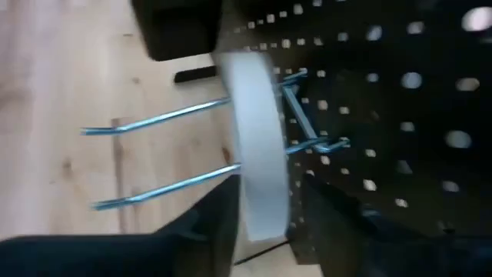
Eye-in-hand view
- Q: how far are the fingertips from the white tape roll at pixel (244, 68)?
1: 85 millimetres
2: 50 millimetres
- 2
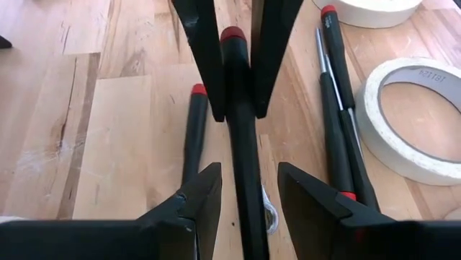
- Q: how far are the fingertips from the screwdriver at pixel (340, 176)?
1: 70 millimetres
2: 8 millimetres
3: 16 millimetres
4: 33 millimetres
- 1
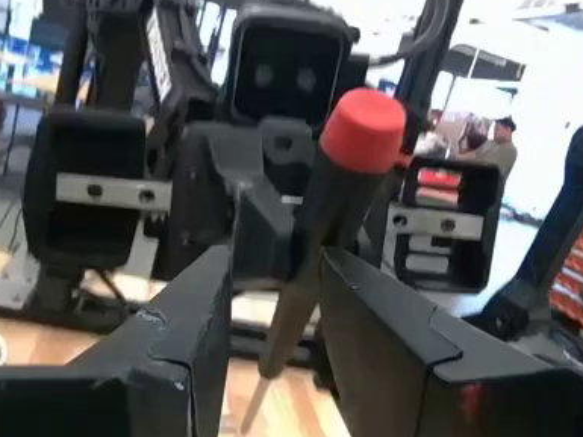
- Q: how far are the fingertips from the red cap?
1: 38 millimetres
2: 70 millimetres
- 1
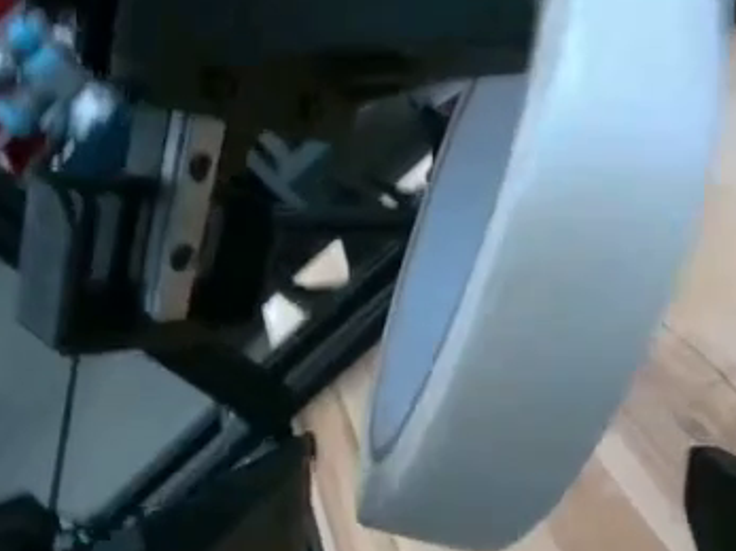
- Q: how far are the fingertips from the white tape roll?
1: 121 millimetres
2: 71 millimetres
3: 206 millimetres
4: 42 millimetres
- 4
